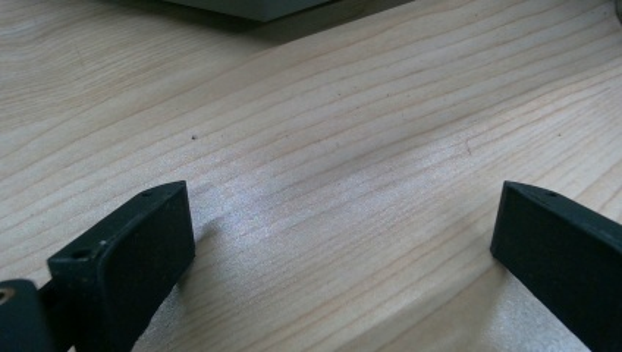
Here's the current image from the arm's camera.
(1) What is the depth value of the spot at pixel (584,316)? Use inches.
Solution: 2.5
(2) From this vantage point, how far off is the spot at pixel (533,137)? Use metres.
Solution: 0.129
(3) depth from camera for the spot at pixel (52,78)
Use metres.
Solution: 0.130
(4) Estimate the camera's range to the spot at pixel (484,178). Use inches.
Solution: 4.8
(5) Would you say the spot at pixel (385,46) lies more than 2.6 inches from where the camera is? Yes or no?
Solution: yes
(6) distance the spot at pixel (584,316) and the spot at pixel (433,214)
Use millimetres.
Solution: 54
